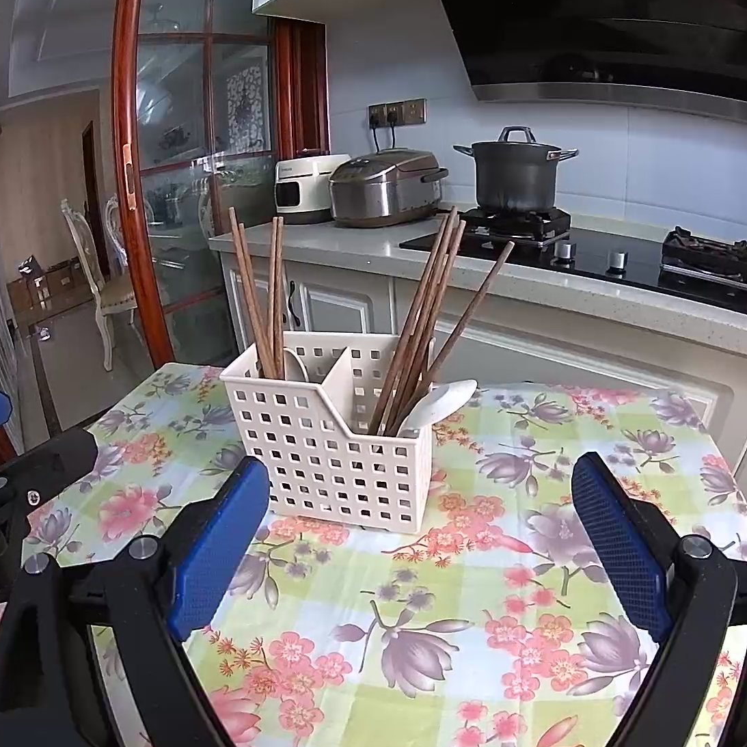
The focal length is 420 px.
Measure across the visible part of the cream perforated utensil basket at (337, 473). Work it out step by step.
Actual size ≈ 17.5 cm
Edge pixels: (300, 332), (369, 526)
Apparent size = √((369 - 300)² + (526 - 332)²) = 206 px
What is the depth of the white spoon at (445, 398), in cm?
30.3
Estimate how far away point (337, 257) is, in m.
0.92
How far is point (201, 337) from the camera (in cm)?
150.1
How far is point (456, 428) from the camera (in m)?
0.47
